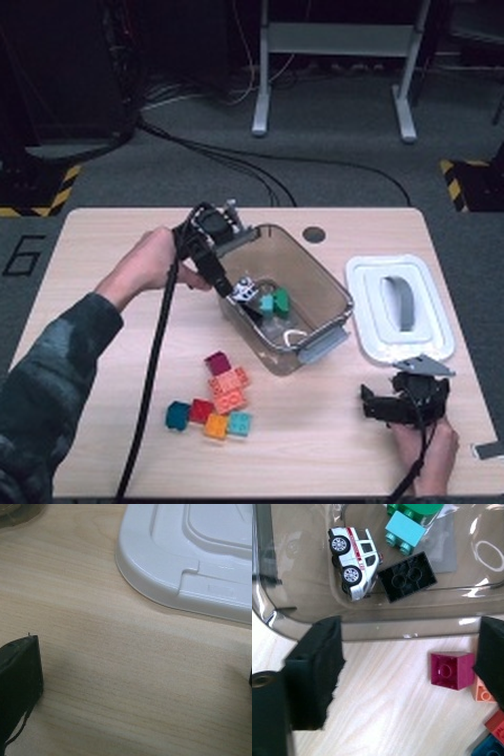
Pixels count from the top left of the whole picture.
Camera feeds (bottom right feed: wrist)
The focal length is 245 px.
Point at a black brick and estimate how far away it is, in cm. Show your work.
Location: (406, 578)
Endpoints: (383, 587), (429, 567)
Size in the image = √((429 - 383)² + (587 - 567)²) = 50 px
Actual size ≈ 4.7 cm
Distance = focal length · actual size / size in the image = 245 · 4.7 / 50 = 23.0 cm
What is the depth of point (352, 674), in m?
0.256
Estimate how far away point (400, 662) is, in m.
0.256
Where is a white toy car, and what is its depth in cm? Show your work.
Location: (355, 560)
Endpoints: (345, 528), (367, 593)
Size in the image = √((367 - 345)² + (593 - 528)²) = 69 px
Actual size ≈ 5.8 cm
Distance = focal length · actual size / size in the image = 245 · 5.8 / 69 = 20.6 cm
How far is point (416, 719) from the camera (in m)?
0.258
